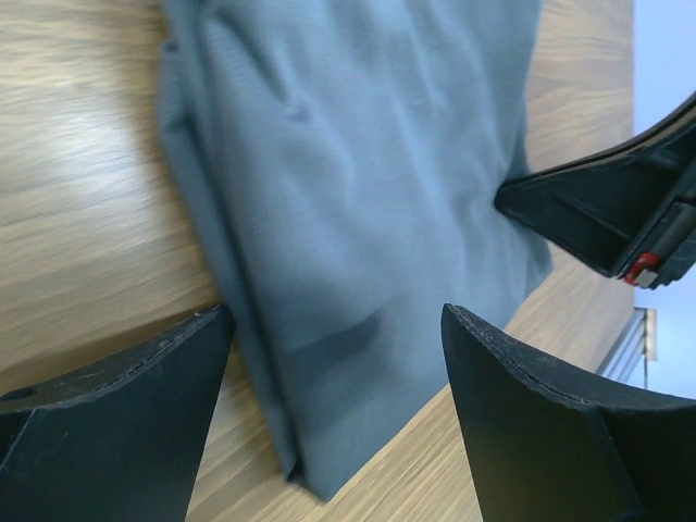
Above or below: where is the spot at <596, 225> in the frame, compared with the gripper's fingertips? Above.
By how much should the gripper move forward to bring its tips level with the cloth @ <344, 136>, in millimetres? 61 mm.
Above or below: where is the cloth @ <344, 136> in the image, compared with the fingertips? Above.
